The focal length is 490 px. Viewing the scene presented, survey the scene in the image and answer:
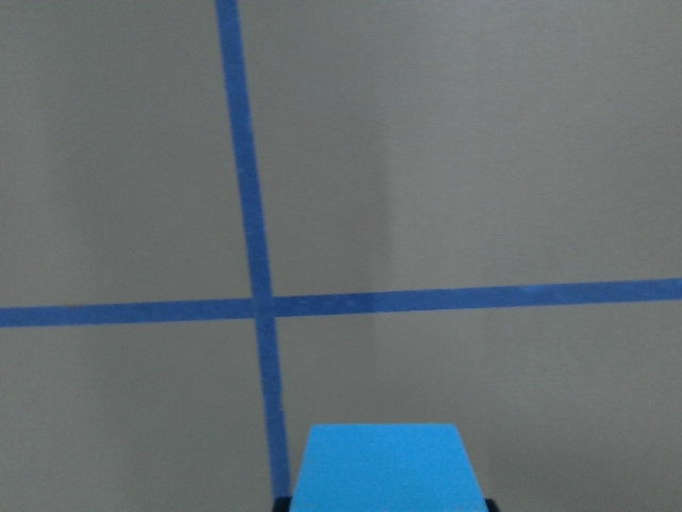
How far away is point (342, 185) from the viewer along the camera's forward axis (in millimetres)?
227

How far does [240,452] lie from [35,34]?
22.1 centimetres

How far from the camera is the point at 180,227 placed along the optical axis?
0.234 m

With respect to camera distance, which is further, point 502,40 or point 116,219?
point 116,219

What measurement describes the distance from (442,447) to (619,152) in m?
0.155

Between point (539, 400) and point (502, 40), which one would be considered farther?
point (539, 400)

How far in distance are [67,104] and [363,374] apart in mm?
189

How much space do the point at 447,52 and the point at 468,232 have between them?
0.080 metres

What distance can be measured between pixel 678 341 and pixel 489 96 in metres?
0.144

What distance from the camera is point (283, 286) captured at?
0.770ft

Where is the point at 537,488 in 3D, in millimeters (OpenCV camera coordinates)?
(96, 115, 241)

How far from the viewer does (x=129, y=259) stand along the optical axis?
237 mm

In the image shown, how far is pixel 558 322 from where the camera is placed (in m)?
0.230

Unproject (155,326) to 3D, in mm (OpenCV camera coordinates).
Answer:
(-91, 36, 241)

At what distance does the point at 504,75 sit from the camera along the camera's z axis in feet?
0.710

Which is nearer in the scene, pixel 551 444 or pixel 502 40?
pixel 502 40

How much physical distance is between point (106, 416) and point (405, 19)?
23.9cm

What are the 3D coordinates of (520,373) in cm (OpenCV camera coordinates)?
(8.5, 5.7, 23.4)

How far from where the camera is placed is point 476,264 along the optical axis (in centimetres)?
22.8

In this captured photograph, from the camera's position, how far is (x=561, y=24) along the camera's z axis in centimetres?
21.2

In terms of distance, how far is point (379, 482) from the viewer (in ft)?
0.446
